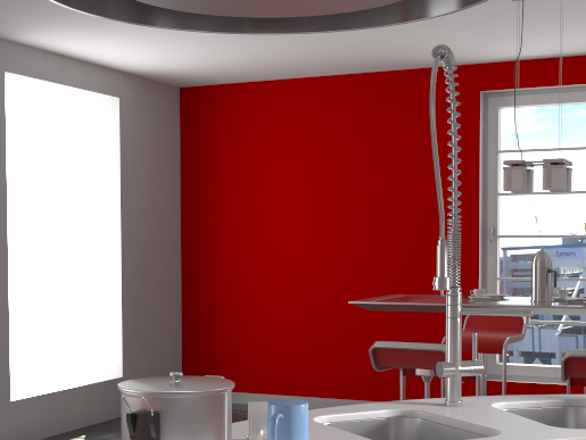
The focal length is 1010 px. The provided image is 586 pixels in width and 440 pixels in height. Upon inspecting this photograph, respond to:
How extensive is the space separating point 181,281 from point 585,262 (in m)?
3.23

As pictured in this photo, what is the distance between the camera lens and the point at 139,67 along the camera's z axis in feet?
24.5

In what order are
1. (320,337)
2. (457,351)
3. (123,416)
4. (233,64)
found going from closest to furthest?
(123,416) < (457,351) < (233,64) < (320,337)

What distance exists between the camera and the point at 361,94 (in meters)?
7.79

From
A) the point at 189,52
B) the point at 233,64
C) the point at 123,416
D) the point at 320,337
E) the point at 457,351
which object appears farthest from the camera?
the point at 320,337

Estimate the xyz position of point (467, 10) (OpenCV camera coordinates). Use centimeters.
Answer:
(97, -116, 576)

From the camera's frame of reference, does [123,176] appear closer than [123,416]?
No

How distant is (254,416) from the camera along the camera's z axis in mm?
2029

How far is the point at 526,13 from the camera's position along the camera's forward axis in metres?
5.83

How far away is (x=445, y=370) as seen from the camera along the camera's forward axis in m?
2.61

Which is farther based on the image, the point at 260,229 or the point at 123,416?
the point at 260,229

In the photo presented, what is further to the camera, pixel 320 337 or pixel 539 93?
pixel 320 337

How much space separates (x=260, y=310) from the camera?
8095mm

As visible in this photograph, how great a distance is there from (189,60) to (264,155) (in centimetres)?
119

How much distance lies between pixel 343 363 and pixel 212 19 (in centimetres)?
633

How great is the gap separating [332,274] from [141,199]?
1.60 m

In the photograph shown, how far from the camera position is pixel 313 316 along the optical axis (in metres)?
7.91

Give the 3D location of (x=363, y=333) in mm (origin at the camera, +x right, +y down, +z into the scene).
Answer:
(543, 877, 7741)

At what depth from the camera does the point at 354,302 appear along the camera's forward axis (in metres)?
5.31

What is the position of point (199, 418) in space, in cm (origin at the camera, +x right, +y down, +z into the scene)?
(-14, 31, 154)

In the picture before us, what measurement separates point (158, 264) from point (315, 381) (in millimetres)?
1566

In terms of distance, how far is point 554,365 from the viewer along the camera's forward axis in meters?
7.28

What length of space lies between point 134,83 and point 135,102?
0.15 m
